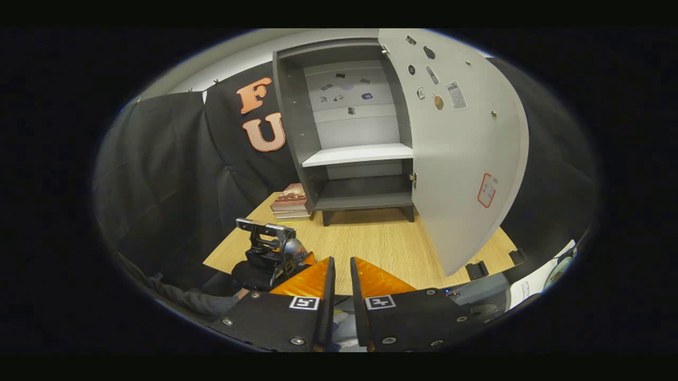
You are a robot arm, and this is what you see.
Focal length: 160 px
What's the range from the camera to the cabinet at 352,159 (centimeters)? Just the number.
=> 53
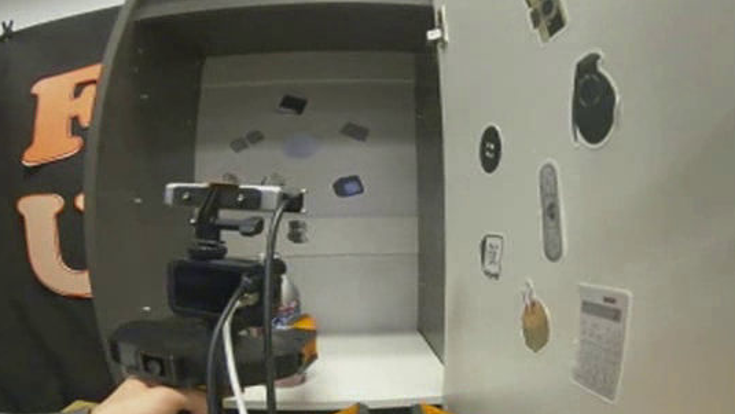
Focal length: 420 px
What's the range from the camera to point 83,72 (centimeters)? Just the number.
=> 79
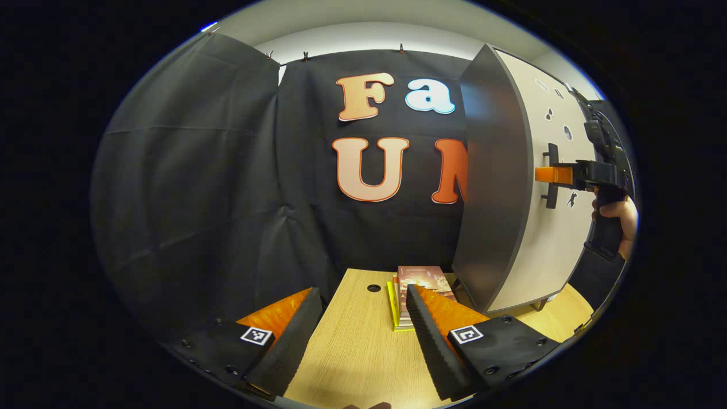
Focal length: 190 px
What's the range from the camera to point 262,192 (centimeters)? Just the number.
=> 68
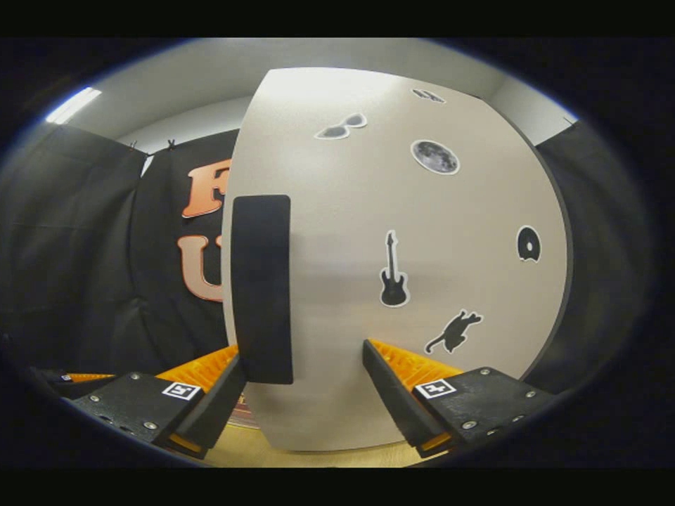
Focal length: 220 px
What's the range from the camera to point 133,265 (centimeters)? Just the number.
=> 58
